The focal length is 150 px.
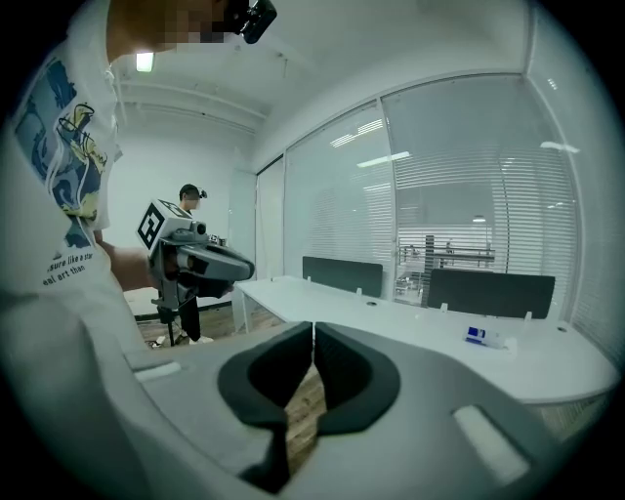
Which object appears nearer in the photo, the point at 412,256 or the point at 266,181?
the point at 412,256

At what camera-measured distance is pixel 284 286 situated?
1285 mm

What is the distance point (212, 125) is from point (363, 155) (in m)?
2.88

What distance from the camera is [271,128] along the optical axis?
202.9 centimetres

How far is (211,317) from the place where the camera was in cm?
192.3

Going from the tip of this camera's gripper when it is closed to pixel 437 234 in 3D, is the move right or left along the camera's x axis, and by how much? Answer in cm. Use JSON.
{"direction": "right", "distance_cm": 73.4}

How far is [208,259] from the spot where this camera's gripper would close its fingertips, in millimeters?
141

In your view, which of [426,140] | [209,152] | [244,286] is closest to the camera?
[426,140]

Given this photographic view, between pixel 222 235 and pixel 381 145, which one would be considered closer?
pixel 381 145

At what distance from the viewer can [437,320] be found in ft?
1.95

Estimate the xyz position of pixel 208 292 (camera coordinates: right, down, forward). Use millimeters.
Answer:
(-170, 70, 204)

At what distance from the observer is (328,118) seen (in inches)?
46.63

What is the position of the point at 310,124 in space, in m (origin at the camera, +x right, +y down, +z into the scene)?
(-0.045, -1.468, 1.435)

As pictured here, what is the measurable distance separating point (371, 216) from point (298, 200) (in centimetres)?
87.0

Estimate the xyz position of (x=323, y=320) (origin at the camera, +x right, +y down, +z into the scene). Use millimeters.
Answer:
(51, 372, 722)

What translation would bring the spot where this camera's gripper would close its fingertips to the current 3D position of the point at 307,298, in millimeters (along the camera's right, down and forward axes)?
(-42, 300, 923)

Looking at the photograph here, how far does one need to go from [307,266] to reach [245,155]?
2521 millimetres

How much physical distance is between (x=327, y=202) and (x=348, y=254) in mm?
503

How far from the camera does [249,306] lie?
1299mm

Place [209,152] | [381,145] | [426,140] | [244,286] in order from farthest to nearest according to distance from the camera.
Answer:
[209,152] → [244,286] → [381,145] → [426,140]

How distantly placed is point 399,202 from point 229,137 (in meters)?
3.10

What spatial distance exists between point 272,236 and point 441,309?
1928 mm

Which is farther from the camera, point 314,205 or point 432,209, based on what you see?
point 314,205

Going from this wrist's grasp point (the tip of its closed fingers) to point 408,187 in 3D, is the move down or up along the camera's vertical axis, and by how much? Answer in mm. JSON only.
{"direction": "up", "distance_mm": 458}

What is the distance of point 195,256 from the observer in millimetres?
157

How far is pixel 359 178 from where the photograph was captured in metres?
1.06

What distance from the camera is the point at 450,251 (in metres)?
0.67
